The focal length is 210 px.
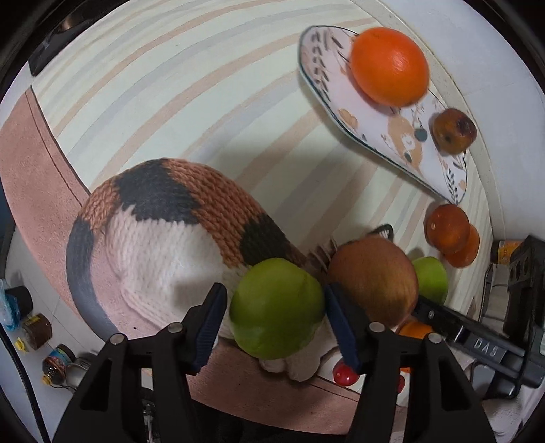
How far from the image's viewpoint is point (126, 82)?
102 mm

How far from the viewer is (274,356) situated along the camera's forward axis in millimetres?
105

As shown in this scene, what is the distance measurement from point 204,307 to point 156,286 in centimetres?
5.3

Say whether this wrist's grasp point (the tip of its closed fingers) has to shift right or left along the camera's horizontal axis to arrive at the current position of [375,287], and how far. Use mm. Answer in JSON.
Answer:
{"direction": "right", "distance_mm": 54}

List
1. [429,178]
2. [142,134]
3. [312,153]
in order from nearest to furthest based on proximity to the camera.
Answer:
[142,134] < [312,153] < [429,178]

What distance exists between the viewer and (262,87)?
13.6cm

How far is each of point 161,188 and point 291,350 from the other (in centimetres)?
12.6

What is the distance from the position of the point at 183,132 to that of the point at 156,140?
0.020 meters

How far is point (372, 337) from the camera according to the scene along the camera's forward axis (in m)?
0.067

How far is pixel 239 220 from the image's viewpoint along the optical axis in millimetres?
135

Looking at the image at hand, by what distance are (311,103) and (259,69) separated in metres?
0.053

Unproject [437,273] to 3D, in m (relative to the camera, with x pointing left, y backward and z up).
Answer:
(-0.148, -0.144, -0.038)

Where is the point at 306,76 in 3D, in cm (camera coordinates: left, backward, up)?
(-2.3, -11.6, 10.9)

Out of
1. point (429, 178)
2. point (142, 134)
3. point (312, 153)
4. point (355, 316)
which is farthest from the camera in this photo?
point (429, 178)

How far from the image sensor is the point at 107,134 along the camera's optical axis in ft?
0.337

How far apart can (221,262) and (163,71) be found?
6.21 inches

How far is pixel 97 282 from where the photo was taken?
4.10 inches

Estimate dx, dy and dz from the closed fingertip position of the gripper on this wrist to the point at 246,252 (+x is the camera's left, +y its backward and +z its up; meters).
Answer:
(0.018, -0.006, 0.021)

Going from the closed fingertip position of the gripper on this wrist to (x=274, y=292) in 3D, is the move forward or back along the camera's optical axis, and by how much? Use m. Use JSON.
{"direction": "back", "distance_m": 0.031}

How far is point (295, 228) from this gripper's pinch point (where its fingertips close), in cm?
4.4

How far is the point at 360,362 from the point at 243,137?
5.67 inches

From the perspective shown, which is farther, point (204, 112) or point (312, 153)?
point (312, 153)

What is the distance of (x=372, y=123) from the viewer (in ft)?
0.526

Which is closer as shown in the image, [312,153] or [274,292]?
[274,292]

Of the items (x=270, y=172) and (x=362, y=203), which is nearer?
(x=270, y=172)

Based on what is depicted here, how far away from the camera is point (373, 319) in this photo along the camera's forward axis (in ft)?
0.323

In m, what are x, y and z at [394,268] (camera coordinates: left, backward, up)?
(-0.066, -0.100, -0.020)
